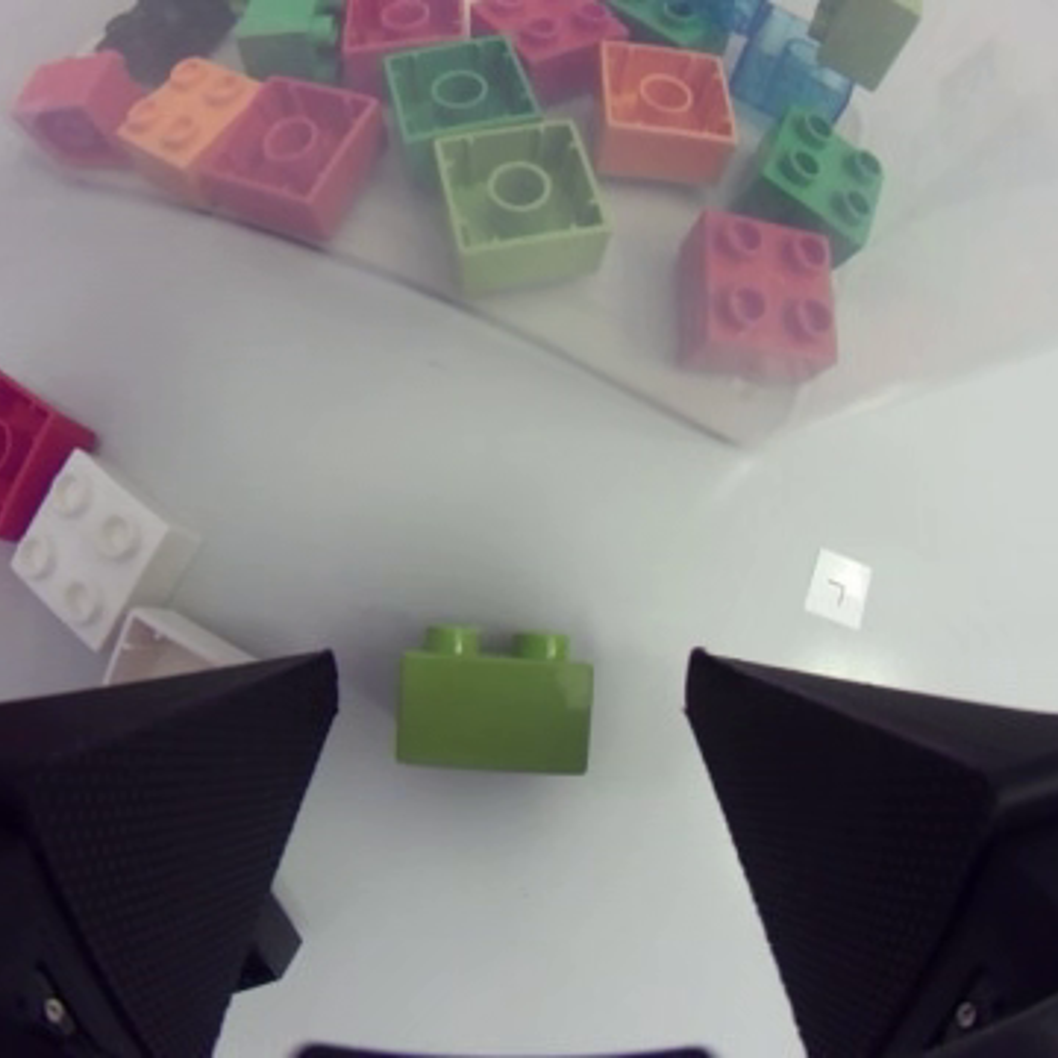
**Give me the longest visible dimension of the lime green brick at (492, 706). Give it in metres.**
0.031 meters

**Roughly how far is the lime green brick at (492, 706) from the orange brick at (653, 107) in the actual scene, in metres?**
0.088 meters

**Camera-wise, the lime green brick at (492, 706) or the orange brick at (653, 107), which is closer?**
the orange brick

